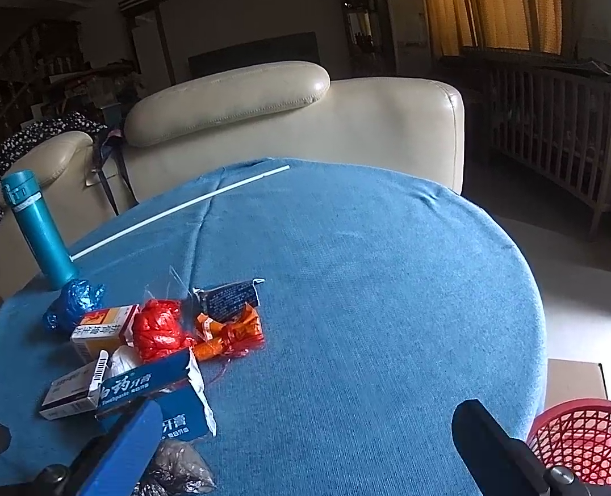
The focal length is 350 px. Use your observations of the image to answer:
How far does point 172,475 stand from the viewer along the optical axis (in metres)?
0.191

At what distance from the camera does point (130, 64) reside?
383.7cm

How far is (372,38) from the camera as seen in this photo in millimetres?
4127

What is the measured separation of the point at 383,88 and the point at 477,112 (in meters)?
1.984

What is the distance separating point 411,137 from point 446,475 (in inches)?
31.09

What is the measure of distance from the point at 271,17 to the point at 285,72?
4169 mm

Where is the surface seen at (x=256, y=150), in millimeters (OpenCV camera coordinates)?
(-120, -246, 848)

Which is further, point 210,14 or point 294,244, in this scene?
point 210,14

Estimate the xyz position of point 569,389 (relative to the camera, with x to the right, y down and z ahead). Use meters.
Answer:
(0.397, 0.193, 0.377)

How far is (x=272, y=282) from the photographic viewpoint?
41.9cm

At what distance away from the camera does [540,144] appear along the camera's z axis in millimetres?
1716

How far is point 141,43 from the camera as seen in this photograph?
150.79 inches

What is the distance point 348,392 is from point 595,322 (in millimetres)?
1281

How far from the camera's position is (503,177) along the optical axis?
2.157 m

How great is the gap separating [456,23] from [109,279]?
420.7 cm

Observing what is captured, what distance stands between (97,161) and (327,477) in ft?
3.078

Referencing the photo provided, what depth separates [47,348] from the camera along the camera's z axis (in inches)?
14.56

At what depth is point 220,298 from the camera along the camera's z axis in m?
0.368

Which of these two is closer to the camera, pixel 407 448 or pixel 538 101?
pixel 407 448

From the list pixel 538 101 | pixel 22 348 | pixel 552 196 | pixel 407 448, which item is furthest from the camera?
pixel 552 196

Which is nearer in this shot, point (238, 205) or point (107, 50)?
point (238, 205)

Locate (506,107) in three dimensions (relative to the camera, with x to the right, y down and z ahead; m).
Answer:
(1.369, -1.020, 1.987)

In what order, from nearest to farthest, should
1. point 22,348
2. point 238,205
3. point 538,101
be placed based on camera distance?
point 22,348 → point 238,205 → point 538,101
